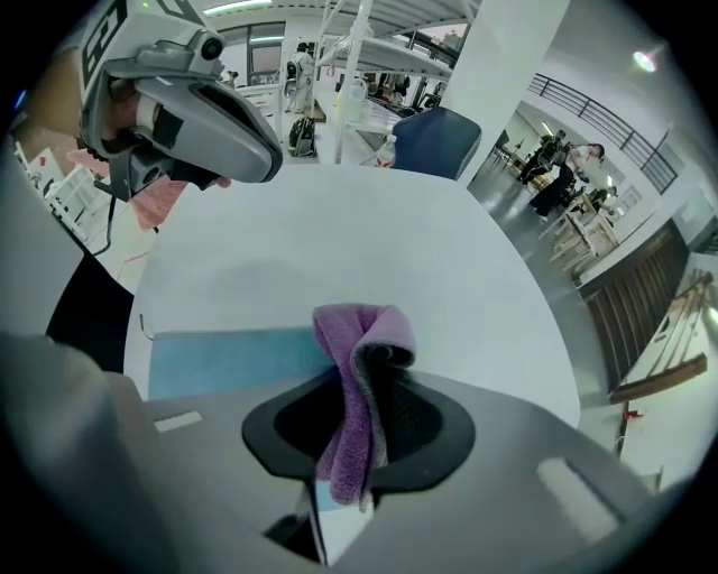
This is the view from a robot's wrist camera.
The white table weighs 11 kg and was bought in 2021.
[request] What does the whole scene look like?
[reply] A fisheye view shows a gripper holding a purple cloth above a white table, with a second grey and white device held at the upper left. Behind it is a bright indoor workspace with white shelves, a dark blue chair and several people. A wooden slatted bench and a railing are on the right.
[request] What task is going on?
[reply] A gripper seems to be picking up or handling a small cloth over a table, perhaps to fold it or wipe with it.
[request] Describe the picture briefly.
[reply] A gripper holds a purple and grey cloth over a white table, with another gripper device at the upper left and people in the background.
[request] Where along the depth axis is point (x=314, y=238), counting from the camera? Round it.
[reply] Roughly 0.19 m
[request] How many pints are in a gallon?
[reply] Eight pints.
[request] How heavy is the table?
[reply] The table weighs 11 kg.
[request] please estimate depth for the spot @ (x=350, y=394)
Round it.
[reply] Roughly 0.09 m
